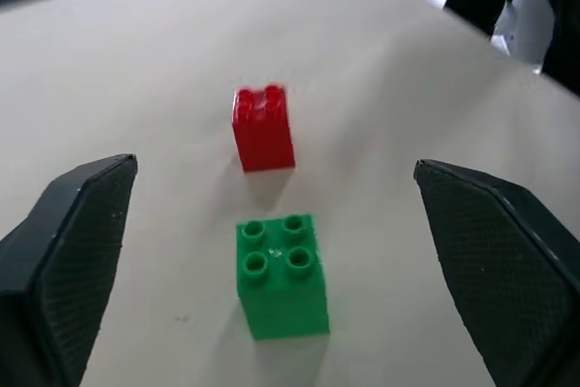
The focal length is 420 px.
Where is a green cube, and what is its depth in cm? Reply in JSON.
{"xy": [279, 270], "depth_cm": 15.0}
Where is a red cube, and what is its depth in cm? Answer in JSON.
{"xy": [260, 125], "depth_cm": 23.1}
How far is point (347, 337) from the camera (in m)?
0.156
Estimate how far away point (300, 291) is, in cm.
14.3
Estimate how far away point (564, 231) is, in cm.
6.6
